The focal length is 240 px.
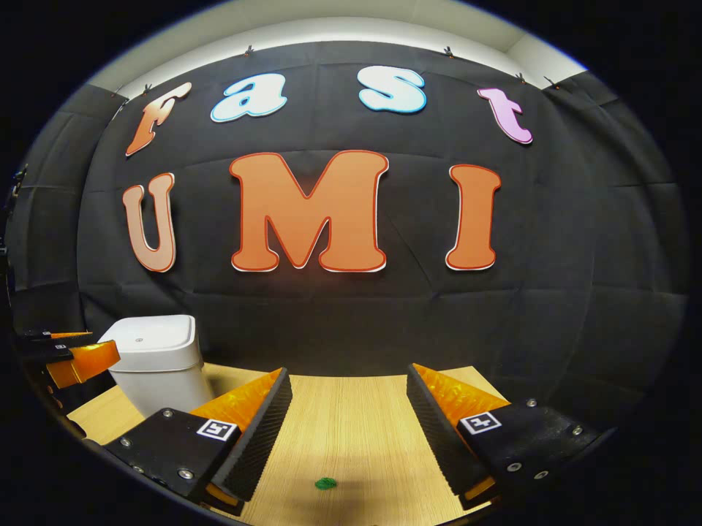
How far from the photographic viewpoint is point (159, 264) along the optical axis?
1.629 ft

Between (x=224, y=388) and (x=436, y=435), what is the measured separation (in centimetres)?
65.0

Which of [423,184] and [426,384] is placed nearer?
[426,384]

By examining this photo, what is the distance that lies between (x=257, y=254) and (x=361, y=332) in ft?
1.103

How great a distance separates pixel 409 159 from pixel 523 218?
369 mm

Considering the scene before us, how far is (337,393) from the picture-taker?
0.525 meters

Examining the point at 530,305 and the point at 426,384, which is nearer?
the point at 426,384

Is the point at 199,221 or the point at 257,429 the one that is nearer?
the point at 257,429

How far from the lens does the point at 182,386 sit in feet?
0.952

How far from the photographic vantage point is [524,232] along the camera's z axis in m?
0.522

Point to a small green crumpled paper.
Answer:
(325,482)

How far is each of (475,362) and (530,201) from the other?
57.0 centimetres

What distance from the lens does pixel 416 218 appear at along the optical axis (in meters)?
0.515

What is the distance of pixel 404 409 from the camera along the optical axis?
44.5 centimetres

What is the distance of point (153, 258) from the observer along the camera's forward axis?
0.492 metres

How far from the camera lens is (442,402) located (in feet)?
0.298

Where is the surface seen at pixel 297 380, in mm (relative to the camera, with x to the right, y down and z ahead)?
(-148, 382, 580)

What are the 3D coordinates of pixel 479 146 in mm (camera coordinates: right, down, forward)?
(344, -352, 483)
